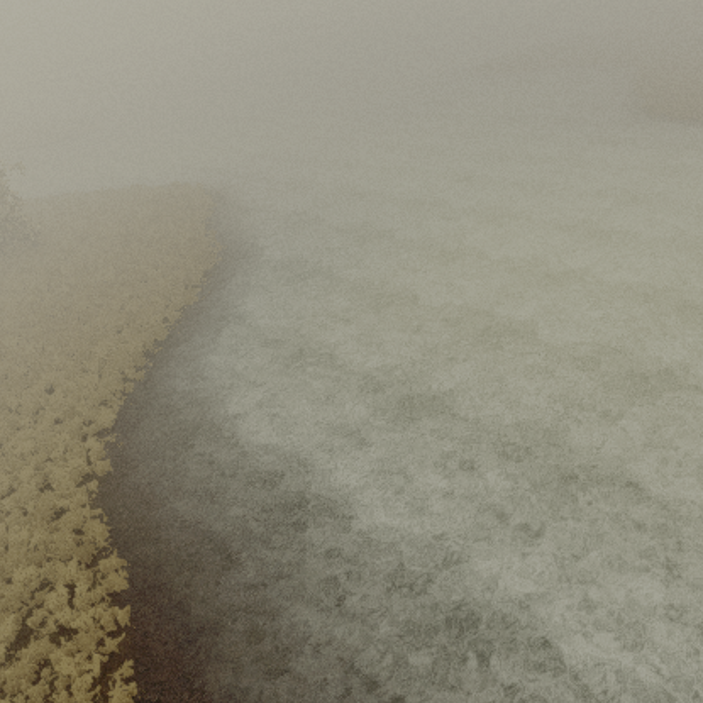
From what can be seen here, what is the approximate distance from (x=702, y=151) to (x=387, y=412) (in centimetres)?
3042

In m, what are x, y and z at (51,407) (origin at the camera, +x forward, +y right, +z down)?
(18.36, -10.58, 1.95)

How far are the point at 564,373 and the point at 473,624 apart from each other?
9628 mm

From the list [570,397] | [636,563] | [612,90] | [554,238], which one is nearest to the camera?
[636,563]

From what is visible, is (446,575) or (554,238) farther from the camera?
(554,238)

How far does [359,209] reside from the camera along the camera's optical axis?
109ft

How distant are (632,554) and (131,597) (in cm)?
1163

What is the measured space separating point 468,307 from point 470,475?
30.4ft

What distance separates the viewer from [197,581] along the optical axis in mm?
12926

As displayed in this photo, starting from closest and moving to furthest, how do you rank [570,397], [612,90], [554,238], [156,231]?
1. [570,397]
2. [554,238]
3. [156,231]
4. [612,90]

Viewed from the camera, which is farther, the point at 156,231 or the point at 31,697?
the point at 156,231

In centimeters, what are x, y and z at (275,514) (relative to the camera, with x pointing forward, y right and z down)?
(1448, -207, 431)

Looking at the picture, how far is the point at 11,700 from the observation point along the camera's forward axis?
10.9m

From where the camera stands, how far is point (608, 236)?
2712 centimetres

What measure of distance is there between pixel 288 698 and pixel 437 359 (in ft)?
39.3

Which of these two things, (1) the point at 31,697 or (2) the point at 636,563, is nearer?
(1) the point at 31,697

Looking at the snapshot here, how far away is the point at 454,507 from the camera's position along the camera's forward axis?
14370 millimetres

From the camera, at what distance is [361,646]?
11.5m

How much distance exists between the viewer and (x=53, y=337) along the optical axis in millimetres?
22309

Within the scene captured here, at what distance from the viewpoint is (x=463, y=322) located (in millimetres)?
21825
